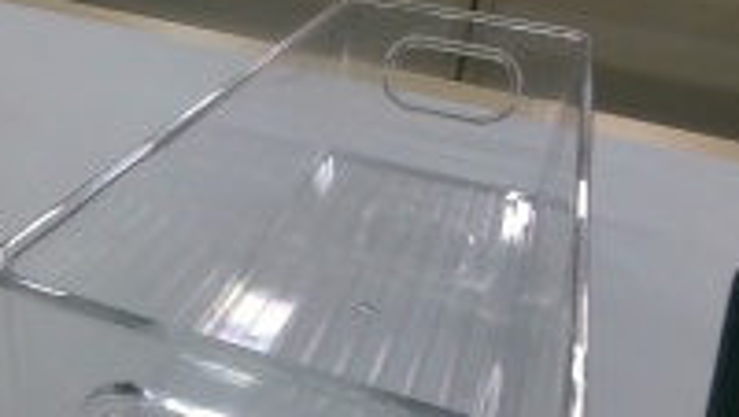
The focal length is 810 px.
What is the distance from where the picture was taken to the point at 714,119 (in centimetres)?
153.3

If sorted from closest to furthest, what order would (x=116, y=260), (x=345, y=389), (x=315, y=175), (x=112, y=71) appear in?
(x=345, y=389) < (x=116, y=260) < (x=315, y=175) < (x=112, y=71)

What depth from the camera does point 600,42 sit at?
1.52 metres

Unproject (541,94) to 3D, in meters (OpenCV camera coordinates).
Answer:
(0.068, -0.046, 0.343)

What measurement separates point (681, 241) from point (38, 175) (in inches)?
10.37

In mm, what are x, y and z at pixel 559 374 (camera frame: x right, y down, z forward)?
(33, 29, 146)

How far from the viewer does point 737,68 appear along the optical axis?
4.874ft

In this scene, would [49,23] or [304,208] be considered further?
[49,23]

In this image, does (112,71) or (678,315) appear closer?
(678,315)

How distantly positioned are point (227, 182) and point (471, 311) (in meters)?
0.09

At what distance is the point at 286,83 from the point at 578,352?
166mm

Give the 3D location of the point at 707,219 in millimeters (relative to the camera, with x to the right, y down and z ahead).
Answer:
(143, 5, 370)

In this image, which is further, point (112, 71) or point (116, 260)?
point (112, 71)

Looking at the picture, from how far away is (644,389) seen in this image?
0.26 metres

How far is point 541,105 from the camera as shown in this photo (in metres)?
0.34

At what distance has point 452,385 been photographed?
238 millimetres

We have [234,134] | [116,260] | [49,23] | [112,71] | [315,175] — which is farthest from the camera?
[49,23]

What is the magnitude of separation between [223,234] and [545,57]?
6.39 inches

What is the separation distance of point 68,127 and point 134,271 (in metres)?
0.20

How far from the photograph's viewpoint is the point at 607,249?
1.092 ft

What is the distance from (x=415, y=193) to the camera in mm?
344

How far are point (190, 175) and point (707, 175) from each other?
0.29m

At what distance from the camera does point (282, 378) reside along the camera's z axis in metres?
0.12
